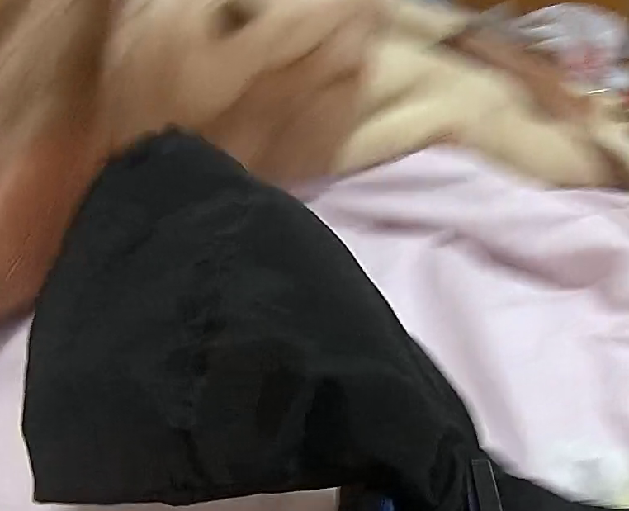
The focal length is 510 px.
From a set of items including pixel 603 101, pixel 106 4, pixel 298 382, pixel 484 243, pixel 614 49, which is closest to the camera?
pixel 298 382

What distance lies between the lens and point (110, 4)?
332mm

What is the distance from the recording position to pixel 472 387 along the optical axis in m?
0.320

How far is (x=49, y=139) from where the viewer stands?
0.309 metres

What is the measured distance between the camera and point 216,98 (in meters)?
0.412

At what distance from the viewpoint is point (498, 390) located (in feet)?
1.025

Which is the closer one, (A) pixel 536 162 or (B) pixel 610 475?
(B) pixel 610 475

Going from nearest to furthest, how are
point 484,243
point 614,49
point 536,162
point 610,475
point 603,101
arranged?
point 610,475, point 484,243, point 536,162, point 603,101, point 614,49

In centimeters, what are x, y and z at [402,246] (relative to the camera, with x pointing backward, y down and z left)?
(-45.7, -0.8, -8.0)

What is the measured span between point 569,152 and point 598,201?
79mm

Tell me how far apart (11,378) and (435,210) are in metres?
0.388

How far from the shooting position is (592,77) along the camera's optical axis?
1524mm

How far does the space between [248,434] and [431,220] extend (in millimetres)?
399

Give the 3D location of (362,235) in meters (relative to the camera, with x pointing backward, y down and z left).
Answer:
(-0.473, -0.018, -0.045)

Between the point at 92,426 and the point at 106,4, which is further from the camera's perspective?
the point at 106,4

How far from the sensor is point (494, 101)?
1.892 feet

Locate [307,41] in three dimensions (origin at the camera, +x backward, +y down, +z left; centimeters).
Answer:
(-43.5, -19.5, 1.5)

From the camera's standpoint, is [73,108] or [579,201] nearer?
[73,108]

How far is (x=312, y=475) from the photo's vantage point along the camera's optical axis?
0.096 metres

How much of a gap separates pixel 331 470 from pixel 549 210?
441 millimetres

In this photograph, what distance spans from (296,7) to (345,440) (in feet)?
1.416

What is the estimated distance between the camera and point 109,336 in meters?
0.118

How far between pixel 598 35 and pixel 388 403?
1.806 meters
